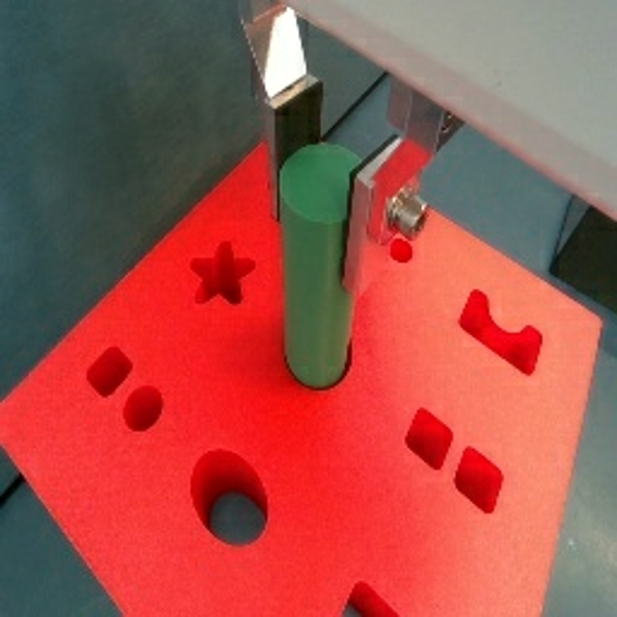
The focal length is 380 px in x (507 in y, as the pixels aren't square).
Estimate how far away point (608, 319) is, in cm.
27.8
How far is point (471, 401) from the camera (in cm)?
18.7
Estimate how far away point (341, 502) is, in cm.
16.3
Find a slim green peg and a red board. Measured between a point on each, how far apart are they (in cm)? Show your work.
Slim green peg: pixel (321, 280), depth: about 13.9 cm
Red board: pixel (553, 483), depth: about 17.0 cm
Gap across the image: about 12.6 cm
Depth gap = 17.0 - 13.9 = 3.1 cm
Straight-line distance = sqrt(gap across the image^2 + depth gap^2) = sqrt(12.6^2 + 3.1^2) = 13.0 cm
